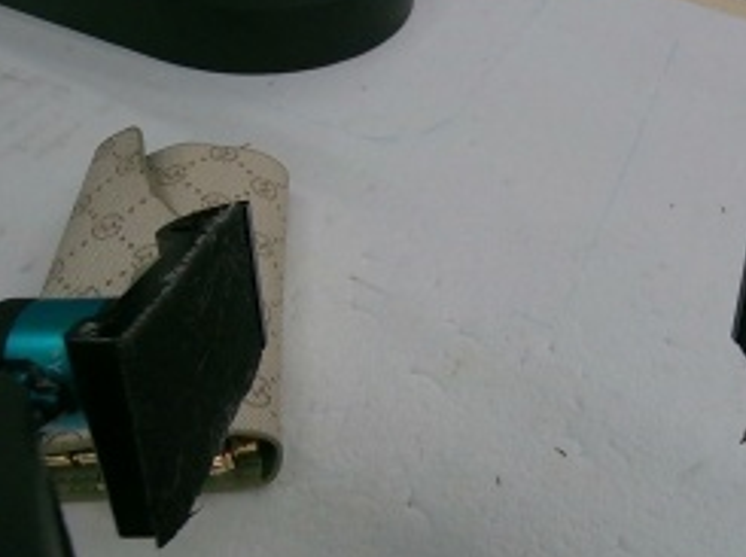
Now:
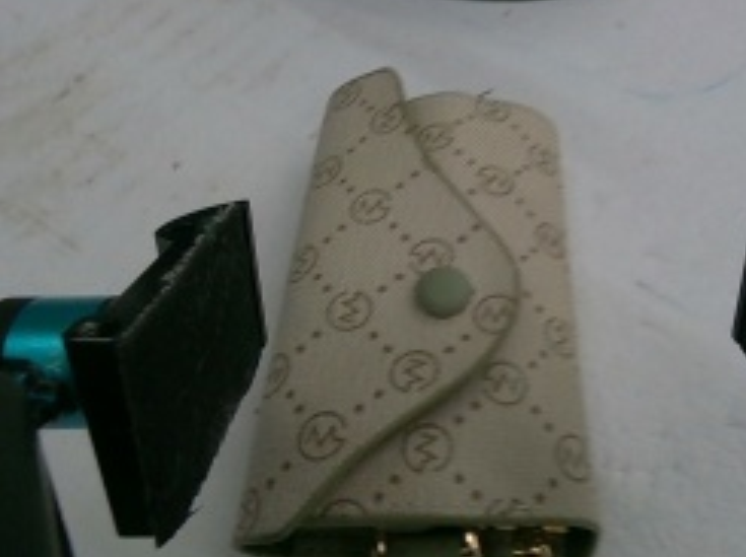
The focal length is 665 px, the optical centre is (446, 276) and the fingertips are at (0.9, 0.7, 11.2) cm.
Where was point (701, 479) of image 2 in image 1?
[384, 411]
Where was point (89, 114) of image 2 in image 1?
out of view
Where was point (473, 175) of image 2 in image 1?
[198, 200]
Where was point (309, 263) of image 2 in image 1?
[56, 271]
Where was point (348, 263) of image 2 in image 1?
[85, 267]
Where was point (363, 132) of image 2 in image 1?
[110, 174]
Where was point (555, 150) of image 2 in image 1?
[278, 180]
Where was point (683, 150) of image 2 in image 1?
[402, 178]
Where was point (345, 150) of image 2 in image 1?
[95, 189]
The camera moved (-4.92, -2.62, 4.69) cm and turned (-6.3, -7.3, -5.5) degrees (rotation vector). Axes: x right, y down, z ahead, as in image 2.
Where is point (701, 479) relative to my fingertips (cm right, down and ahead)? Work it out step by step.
In image 1: (384, 411)
Lens distortion: small
Without the rotation = (384, 411) rotated by (6.3, 7.3, 5.5) degrees = (460, 333)
Disparity in x = 460 - 701 = -241 px
Pixels from centre = 460 - 446 = 14 px
Depth = (focal length × move right - pixels from centre × move ahead) / disparity = (665 × (-4.92) - 14 × 4.69) / (-241) = (-3271.8 - 65.66) / (-241) = -3337.46 / (-241) = 13.8 cm
Right of the camera = (x - centre x) × depth / focal length = (701 - 446) × 13.8 / 665 = 5.3 cm
Down from the camera = (y - centre y) × depth / focal length = (479 - 276) × 13.8 / 665 = 4.2 cm
From the fingertips = (right, down, depth) - fingertips = (5.3, 4.2, 13.8) - (0.9, 0.7, 11.2) = (4.4, 3.5, 2.6) cm
Would closing now pinch that exact spot? no
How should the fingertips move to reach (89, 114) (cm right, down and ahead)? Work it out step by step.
In image 1: out of view, so can't triangulate
Estimated depth ≈ 18.7 cm
Right of the camera = (x - centre x) × depth / focal length = (89 - 446) × 18.7 / 665 = -10.0 cm
Down from the camera = (y - centre y) × depth / focal length = (114 - 276) × 18.7 / 665 = -4.6 cm
From the fingertips = (right, down, depth) - fingertips = (-10.0, -4.6, 18.7) - (0.9, 0.7, 11.2) = (-10.9, -5.3, 7.5) cm
Would closing now pinch that exact spot? no
